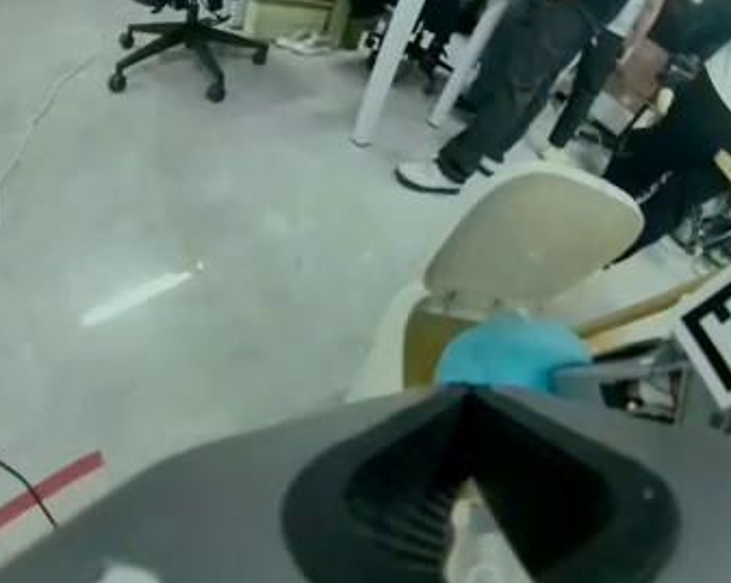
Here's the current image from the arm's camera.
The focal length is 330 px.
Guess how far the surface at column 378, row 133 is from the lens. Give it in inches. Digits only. 49.3
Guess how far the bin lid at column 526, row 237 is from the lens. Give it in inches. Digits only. 10.8
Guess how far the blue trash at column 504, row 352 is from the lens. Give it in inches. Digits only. 10.7
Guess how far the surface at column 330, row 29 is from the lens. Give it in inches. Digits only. 60.0
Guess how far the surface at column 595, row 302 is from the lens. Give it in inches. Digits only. 41.7
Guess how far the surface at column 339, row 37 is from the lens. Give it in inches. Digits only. 61.1
